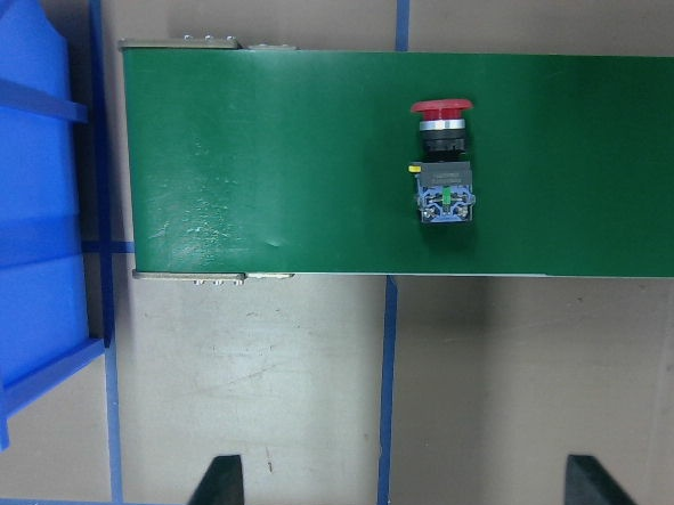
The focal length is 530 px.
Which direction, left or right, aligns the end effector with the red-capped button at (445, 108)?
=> That's right.
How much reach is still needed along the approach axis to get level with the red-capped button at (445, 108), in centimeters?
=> 21.0 cm forward.
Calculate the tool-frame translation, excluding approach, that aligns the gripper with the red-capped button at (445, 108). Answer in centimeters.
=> Move 3.7 cm right and 14.6 cm up.
